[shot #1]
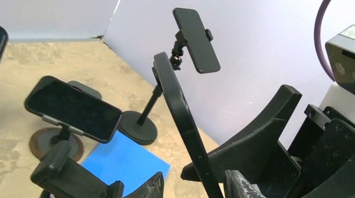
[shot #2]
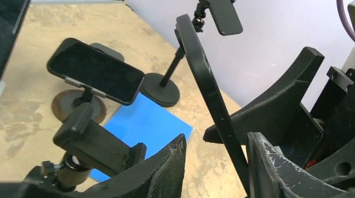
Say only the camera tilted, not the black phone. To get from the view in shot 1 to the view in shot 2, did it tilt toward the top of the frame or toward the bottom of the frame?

toward the bottom of the frame

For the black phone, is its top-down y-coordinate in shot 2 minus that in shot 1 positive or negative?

negative

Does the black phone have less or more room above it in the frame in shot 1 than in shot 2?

more

